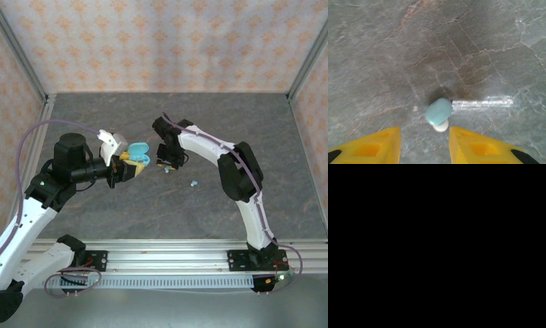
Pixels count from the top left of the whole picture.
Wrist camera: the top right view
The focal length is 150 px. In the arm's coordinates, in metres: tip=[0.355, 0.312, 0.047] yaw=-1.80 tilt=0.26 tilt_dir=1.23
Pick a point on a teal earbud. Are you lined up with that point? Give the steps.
Teal earbud: at (438, 112)
Where the gripper would land: (430, 119)
Offset right in the picture ~ 0.006 m
Offset up in the picture ~ 0.006 m
Picture right, in the arm's axes = (cos(yaw), sin(yaw)) = (cos(-1.80), sin(-1.80)) = (-0.227, -0.974)
Picture up, in the arm's axes = (-sin(yaw), cos(yaw)) = (0.974, -0.227)
Move = offset right * picture right + offset up * picture up = 0.006 * (-0.227, -0.974) + 0.006 * (0.974, -0.227) = (0.004, -0.007) m
Target = tip + move = (0.355, 0.312) + (0.004, -0.007) = (0.359, 0.305) m
Distance to move = sqrt(0.004**2 + (-0.007)**2) = 0.008 m
Lined up (within 0.02 m)? 0.008 < 0.02, so yes
